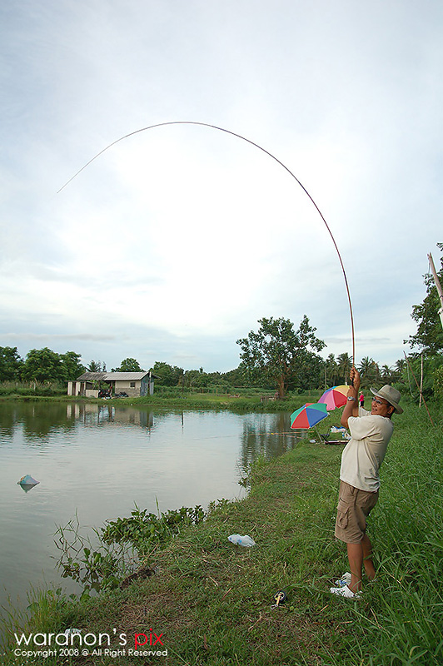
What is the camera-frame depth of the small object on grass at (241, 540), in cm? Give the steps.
Opposite edges: (227, 539), (255, 542)
Real span across the line of sight ≈ 30.8 cm
Apparent span = √((255 - 227)² + (542 - 539)²) = 28 px
Focal length ≈ 410 px
Depth = focal length · real span / apparent span = 410 · 30.8 / 28 = 451.0 cm
